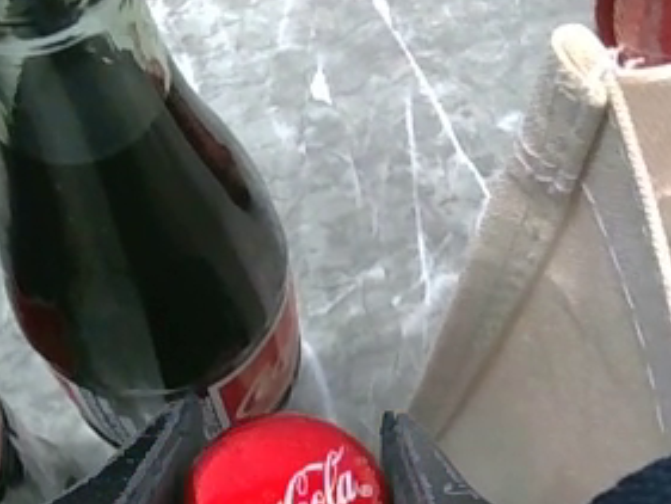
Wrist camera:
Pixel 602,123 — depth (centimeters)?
12.5 cm
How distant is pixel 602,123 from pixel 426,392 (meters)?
0.138 m
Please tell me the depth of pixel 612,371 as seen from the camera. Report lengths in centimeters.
15.4 cm
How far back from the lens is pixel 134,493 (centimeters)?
10.2 cm
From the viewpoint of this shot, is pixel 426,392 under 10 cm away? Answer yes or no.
no
